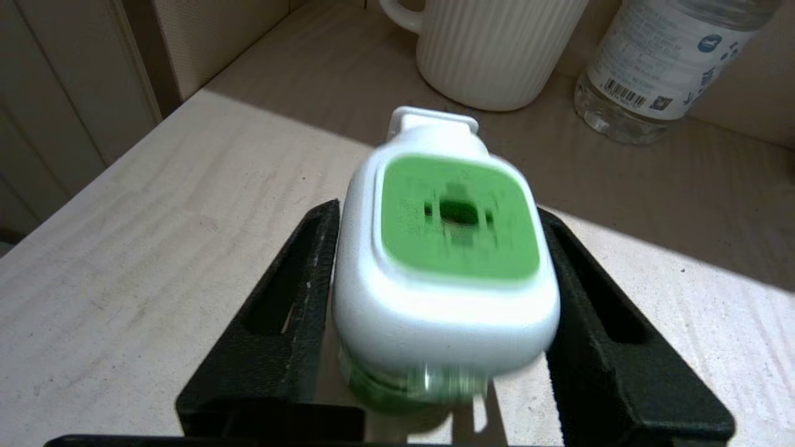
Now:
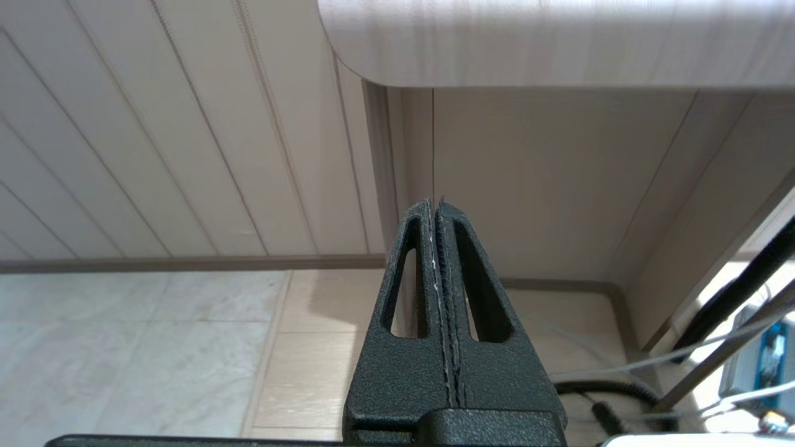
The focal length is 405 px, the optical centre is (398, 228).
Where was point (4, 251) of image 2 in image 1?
out of view
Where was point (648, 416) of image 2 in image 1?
out of view
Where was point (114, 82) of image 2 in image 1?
out of view
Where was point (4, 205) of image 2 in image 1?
out of view
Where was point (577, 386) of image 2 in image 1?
out of view
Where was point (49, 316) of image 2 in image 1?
out of view
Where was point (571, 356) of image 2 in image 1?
out of view
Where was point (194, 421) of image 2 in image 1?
out of view
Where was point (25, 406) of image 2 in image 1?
out of view
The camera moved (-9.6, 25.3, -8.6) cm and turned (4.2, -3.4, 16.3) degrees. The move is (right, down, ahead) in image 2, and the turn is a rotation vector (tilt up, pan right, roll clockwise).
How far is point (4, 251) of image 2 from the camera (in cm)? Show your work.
Same point in image 1: out of view, so can't triangulate
Depth ≈ 104.7 cm
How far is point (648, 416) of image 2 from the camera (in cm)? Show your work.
Same point in image 1: out of view, so can't triangulate
Depth ≈ 68.8 cm
